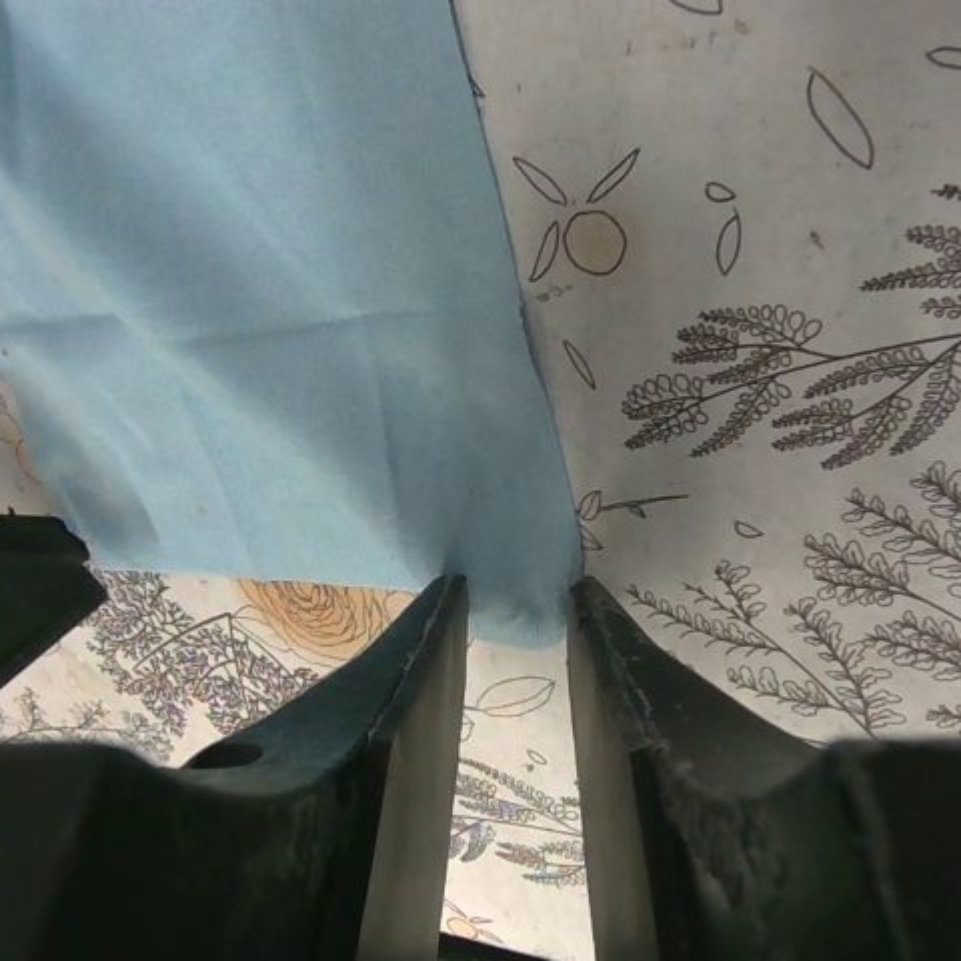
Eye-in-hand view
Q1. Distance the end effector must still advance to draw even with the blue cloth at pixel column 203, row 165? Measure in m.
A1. 0.052

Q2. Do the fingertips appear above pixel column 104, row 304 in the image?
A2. no

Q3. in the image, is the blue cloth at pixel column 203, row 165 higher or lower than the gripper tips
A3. higher

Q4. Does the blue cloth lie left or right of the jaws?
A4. left

